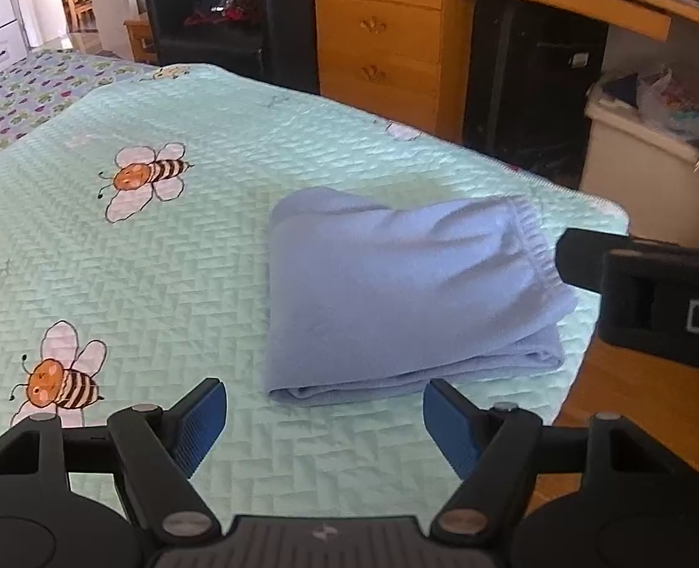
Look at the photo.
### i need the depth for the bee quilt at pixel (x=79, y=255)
45.4 cm

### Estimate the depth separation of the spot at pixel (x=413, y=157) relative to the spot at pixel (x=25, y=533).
49.6 cm

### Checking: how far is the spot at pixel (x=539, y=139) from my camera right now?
121.3 cm

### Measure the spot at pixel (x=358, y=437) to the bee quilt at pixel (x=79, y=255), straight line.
36.0 cm

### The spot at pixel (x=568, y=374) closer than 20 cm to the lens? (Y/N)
N

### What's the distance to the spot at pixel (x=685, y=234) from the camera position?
102.1 cm

